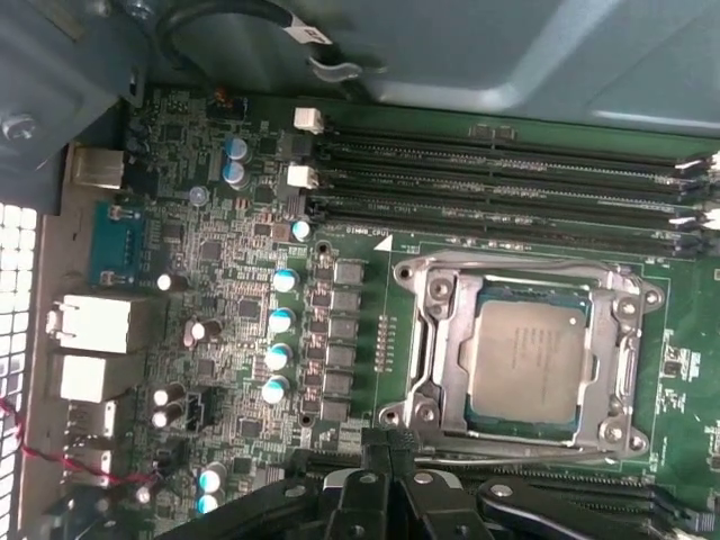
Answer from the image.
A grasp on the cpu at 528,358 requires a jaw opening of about 4.6 centimeters.
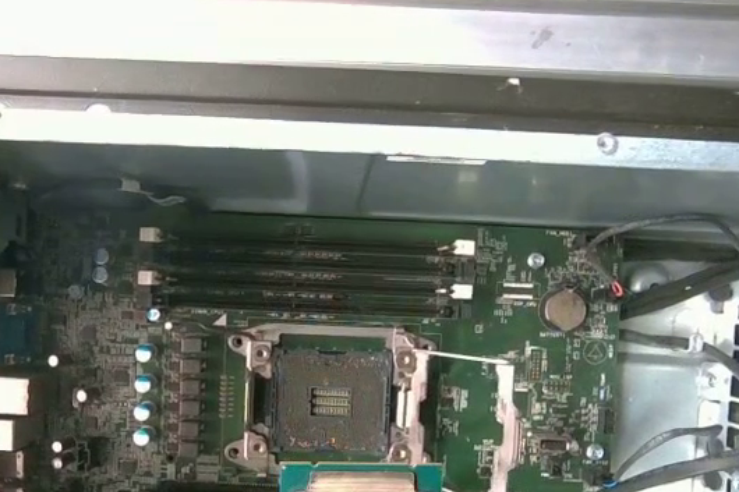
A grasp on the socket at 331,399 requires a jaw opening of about 5.8 centimeters.
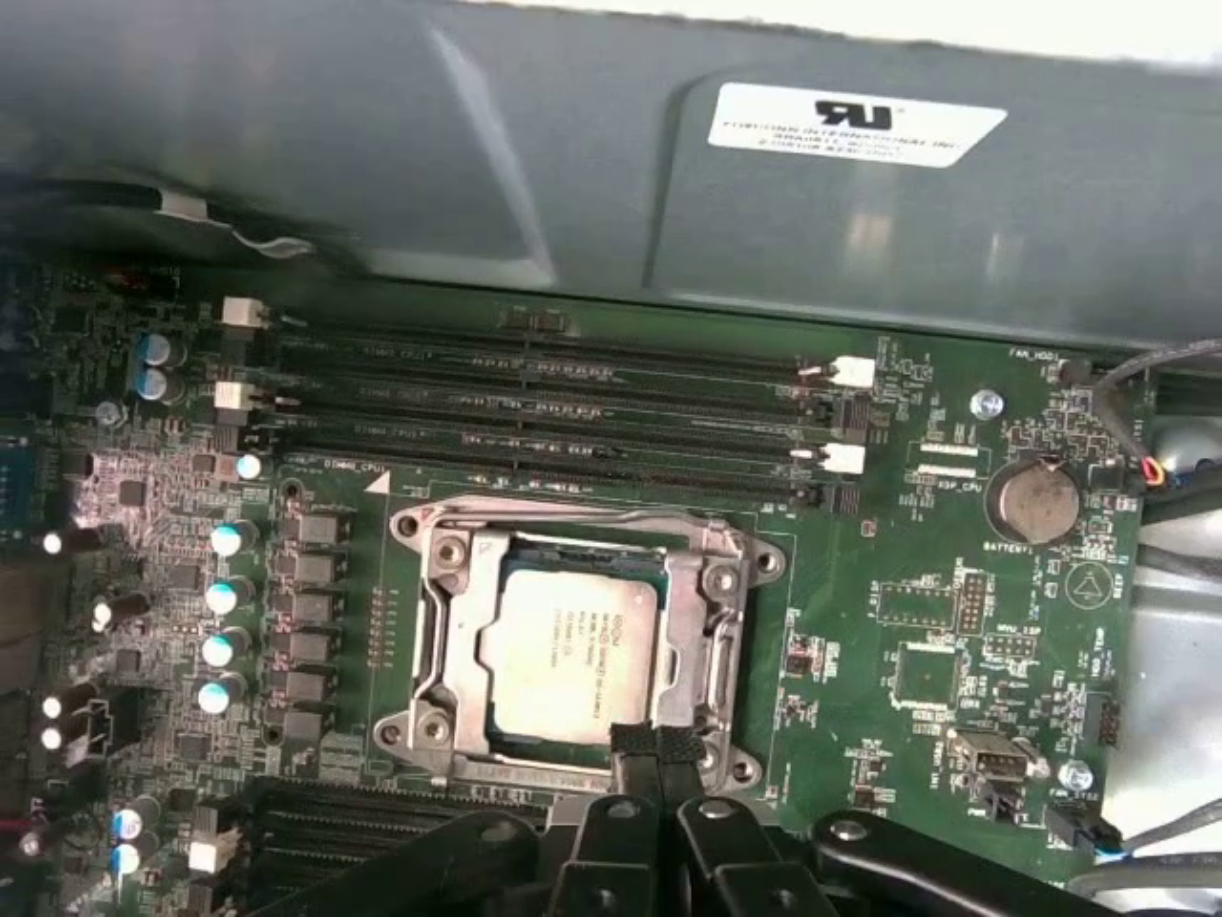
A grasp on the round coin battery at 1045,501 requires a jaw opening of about 2.3 centimeters.
